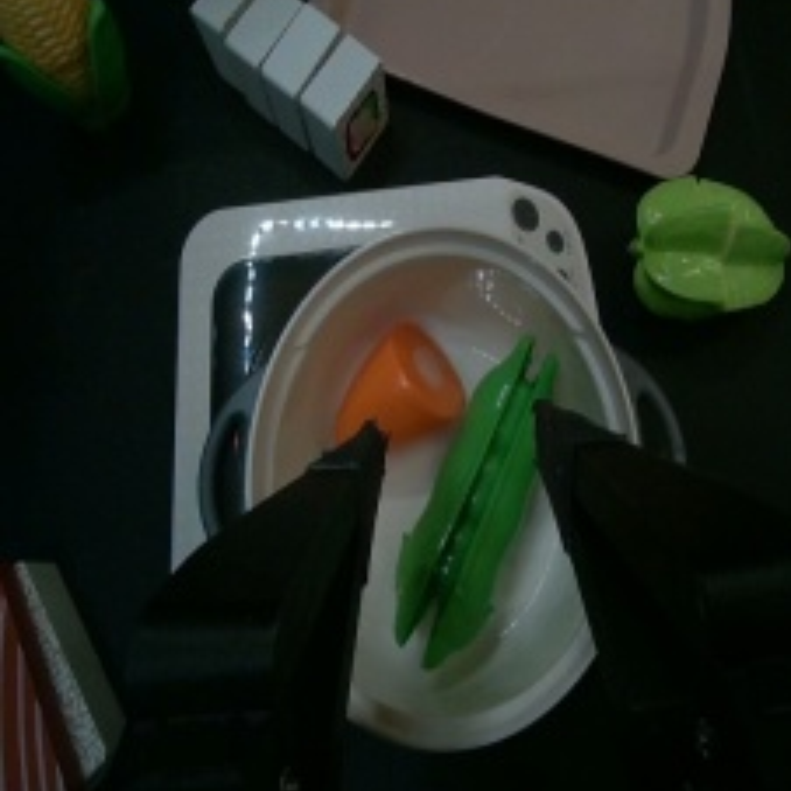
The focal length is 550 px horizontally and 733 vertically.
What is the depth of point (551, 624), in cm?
17.1
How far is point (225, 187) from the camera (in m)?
0.273
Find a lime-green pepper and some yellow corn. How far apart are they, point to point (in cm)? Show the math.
Lime-green pepper: at (712, 243), depth ≈ 23.2 cm
Yellow corn: at (50, 26), depth ≈ 23.0 cm
Difference across the image ≈ 28.9 cm
Depth difference = 23.2 − 23.0 = 0.2 cm
Total distance = √(difference across the image² + depth difference²) = √(28.9² + 0.2²) = 28.9 cm
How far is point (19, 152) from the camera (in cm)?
27.7
